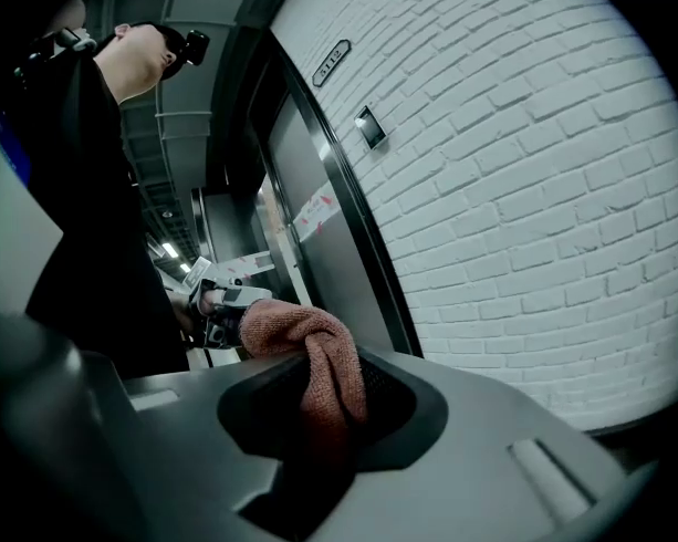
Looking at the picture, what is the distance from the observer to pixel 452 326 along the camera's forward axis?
47.0 cm

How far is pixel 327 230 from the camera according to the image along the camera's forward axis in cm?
106.2

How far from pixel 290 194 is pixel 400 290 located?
1197mm

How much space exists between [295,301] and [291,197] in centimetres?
132.6

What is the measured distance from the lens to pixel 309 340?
0.330ft

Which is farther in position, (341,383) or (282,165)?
(282,165)

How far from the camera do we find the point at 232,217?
189.4 centimetres

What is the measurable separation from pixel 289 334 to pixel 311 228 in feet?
3.82

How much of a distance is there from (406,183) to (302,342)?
521 mm

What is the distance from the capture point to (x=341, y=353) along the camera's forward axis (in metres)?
0.10

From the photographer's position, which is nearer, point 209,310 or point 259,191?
point 209,310

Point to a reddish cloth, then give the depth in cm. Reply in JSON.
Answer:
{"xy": [309, 332], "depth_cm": 10.2}

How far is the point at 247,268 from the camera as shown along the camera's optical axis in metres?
1.89

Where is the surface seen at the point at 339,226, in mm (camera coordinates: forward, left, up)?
(967, 0, 265)

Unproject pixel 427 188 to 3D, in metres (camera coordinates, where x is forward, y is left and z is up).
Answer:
(0.413, -0.252, 0.234)

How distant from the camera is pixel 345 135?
1.770 ft

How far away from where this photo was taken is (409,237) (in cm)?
50.1

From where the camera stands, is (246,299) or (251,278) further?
(251,278)
